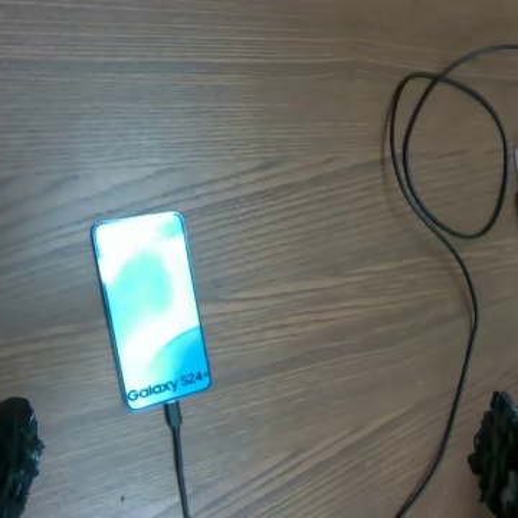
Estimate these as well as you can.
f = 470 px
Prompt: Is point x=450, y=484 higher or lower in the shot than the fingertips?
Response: In the shot, point x=450, y=484 appears lower than the fingertips.

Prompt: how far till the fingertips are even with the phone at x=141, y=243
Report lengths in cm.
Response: 28.5 centimetres or so.

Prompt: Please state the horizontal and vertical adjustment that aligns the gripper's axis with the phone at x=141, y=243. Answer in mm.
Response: Move 104 millimetres left and 87 millimetres down.

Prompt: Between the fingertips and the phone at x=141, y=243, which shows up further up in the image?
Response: The phone at x=141, y=243 is further up in the image.

